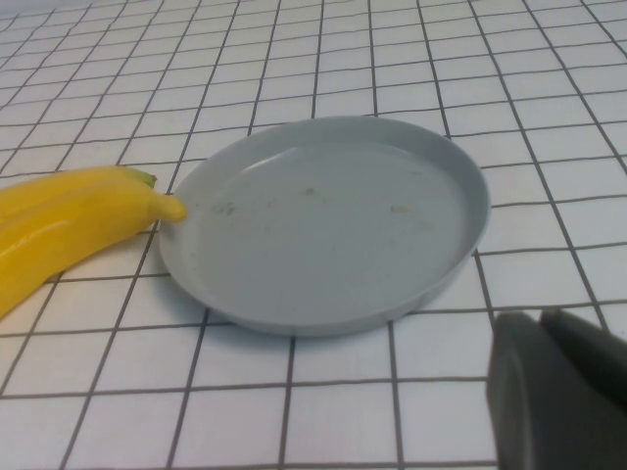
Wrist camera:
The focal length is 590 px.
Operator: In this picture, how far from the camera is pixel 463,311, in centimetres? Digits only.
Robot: 29.6
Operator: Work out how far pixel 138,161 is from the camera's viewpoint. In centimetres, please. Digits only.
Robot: 45.3
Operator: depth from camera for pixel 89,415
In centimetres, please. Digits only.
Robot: 28.4
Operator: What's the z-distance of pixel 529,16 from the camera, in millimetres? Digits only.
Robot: 541
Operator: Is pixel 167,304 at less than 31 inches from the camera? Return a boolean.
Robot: true
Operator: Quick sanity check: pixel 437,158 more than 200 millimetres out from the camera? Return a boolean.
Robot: true
